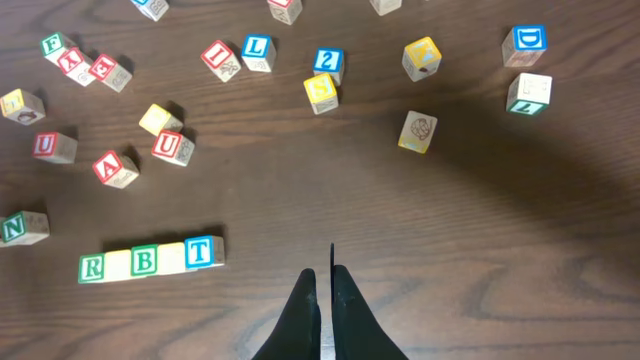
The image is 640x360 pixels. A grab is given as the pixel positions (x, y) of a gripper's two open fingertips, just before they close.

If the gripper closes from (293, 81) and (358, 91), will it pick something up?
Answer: Yes

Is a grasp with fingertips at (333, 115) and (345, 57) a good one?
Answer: Yes

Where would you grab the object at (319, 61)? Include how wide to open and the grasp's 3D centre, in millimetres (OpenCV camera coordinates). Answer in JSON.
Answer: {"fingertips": [[301, 84], [349, 88]], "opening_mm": 57, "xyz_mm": [9, -108, 379]}

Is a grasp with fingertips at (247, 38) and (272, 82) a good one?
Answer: Yes

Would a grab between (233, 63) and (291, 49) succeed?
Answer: No

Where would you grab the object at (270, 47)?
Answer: [[240, 53], [286, 61]]

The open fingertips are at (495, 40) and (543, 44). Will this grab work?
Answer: Yes

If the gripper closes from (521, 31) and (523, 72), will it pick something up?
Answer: Yes

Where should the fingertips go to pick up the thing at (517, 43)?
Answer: [[521, 24], [527, 79]]

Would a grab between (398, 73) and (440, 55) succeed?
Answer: Yes

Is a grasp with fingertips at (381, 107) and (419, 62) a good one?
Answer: No

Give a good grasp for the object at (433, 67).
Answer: [[394, 79], [447, 53]]

